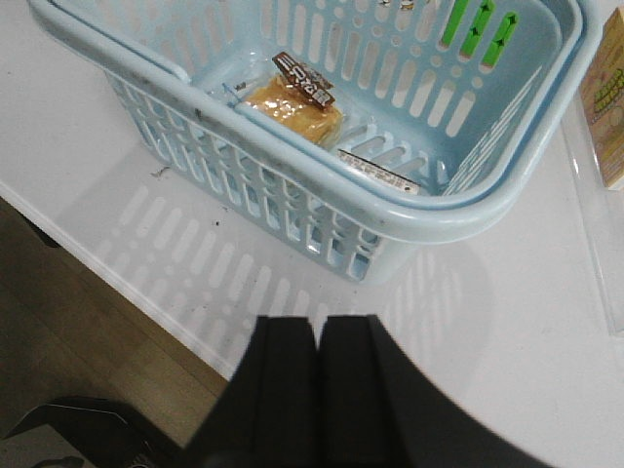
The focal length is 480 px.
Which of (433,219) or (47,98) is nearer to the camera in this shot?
(433,219)

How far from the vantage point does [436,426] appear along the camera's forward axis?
73mm

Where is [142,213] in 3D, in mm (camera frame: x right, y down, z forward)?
(-145, -8, 419)

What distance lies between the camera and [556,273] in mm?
419

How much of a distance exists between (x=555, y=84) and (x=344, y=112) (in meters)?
0.235

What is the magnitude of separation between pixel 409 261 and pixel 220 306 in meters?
0.163

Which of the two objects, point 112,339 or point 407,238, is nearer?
point 407,238

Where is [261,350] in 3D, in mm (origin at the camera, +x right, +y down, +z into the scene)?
(-10, 27, 101)

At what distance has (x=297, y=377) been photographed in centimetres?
9.1

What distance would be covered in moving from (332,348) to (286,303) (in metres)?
0.293

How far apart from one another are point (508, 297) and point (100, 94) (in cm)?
42.2

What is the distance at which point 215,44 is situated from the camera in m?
0.463

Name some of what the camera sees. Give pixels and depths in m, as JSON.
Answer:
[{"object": "bread", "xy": [293, 102], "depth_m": 0.413}]

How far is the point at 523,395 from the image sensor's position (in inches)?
14.62

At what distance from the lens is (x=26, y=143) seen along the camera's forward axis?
44.3cm

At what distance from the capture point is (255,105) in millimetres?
408

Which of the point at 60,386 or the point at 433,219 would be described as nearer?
the point at 433,219

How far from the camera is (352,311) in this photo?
15.43 inches
